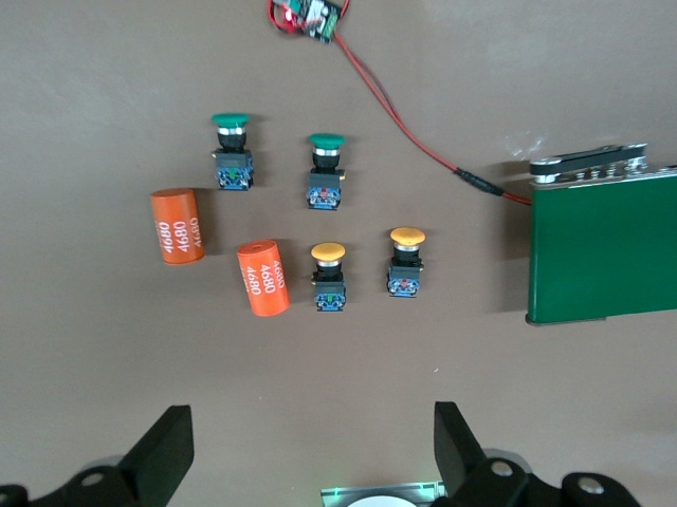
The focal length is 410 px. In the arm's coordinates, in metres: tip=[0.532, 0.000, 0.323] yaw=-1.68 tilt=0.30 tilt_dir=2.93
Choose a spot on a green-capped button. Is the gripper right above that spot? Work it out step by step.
Green-capped button: at (226, 120)
Going straight down, the gripper lands at: (341, 205)
Gap right in the image ≈ -0.114 m
Gap up in the image ≈ 0.094 m
Image right, in the arm's axes = (cos(yaw), sin(yaw)) = (cos(-1.68), sin(-1.68)) = (-0.109, -0.994)
Image up, in the arm's axes = (-sin(yaw), cos(yaw)) = (0.994, -0.109)
Move = gap right × image right + gap up × image up = -0.114 × (-0.109, -0.994) + 0.094 × (0.994, -0.109) = (0.106, 0.103) m
Goal = tip + move = (0.532, 0.000) + (0.106, 0.103) = (0.638, 0.103) m
Length of the move = √(0.106² + 0.103²) = 0.148 m
Lined up (within 0.02 m)? 0.148 ≥ 0.02, so no
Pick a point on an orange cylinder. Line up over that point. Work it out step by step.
Orange cylinder: at (259, 259)
Going straight down, the gripper lands at: (341, 205)
Gap right in the image ≈ -0.091 m
Gap up in the image ≈ -0.053 m
Image right, in the arm's axes = (cos(yaw), sin(yaw)) = (cos(-1.68), sin(-1.68)) = (-0.109, -0.994)
Image up, in the arm's axes = (-sin(yaw), cos(yaw)) = (0.994, -0.109)
Move = gap right × image right + gap up × image up = -0.091 × (-0.109, -0.994) + (-0.053) × (0.994, -0.109) = (-0.043, 0.096) m
Goal = tip + move = (0.532, 0.000) + (-0.043, 0.096) = (0.489, 0.096) m
Length of the move = √((-0.043)² + 0.096²) = 0.105 m
Lined up already (within 0.02 m)? 0.105 ≥ 0.02, so no
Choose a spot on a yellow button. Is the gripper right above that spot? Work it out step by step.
Yellow button: at (407, 237)
Going straight down, the gripper lands at: (341, 205)
Gap right in the image ≈ 0.074 m
Gap up in the image ≈ -0.034 m
Image right, in the arm's axes = (cos(yaw), sin(yaw)) = (cos(-1.68), sin(-1.68)) = (-0.109, -0.994)
Image up, in the arm's axes = (-sin(yaw), cos(yaw)) = (0.994, -0.109)
Move = gap right × image right + gap up × image up = 0.074 × (-0.109, -0.994) + (-0.034) × (0.994, -0.109) = (-0.042, -0.070) m
Goal = tip + move = (0.532, 0.000) + (-0.042, -0.070) = (0.490, -0.070) m
Length of the move = √((-0.042)² + (-0.070)²) = 0.082 m
Lined up (within 0.02 m)? 0.082 ≥ 0.02, so no
